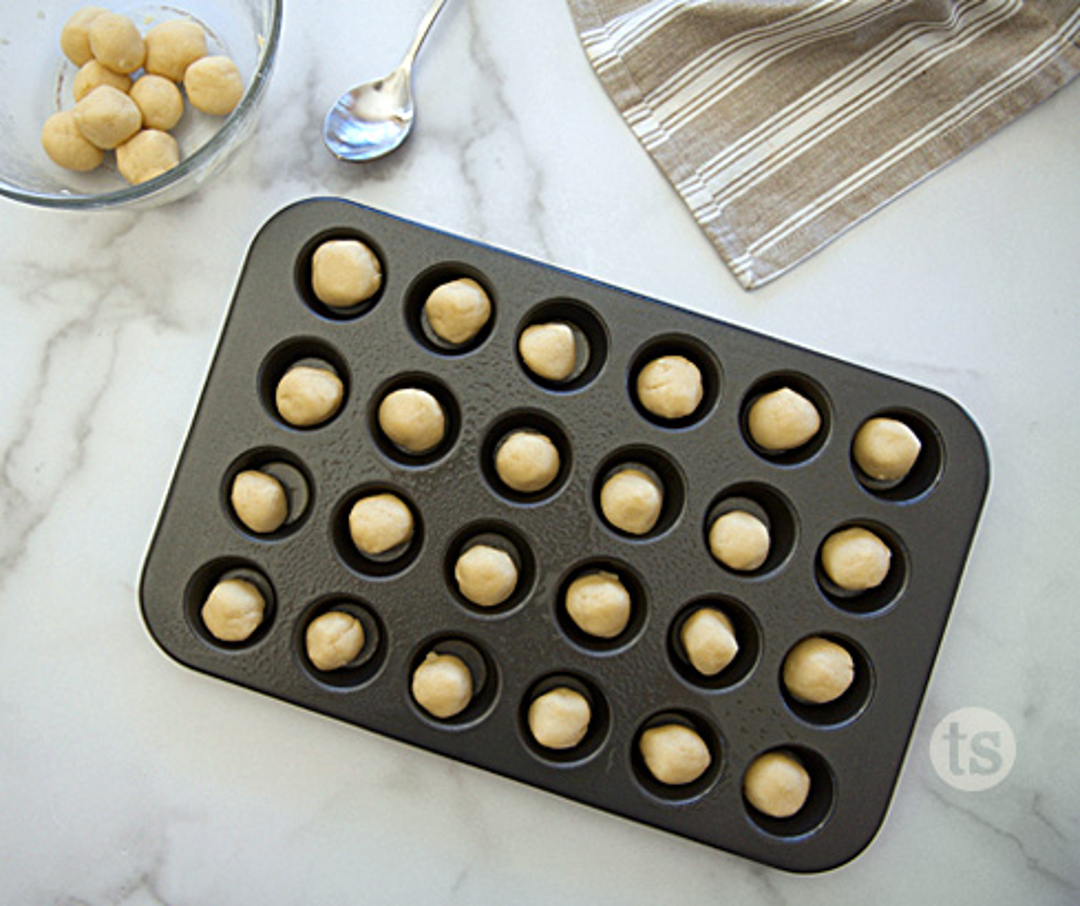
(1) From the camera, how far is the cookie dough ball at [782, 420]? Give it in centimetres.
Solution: ~66.2 cm
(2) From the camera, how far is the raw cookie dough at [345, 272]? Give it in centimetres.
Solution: ~65.0 cm
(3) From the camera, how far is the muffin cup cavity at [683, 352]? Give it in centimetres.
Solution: ~68.2 cm
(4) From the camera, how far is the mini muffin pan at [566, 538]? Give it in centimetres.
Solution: ~66.1 cm
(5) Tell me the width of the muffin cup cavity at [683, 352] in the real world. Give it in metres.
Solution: ~0.049 m
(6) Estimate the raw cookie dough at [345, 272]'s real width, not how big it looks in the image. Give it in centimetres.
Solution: ~3.4 cm
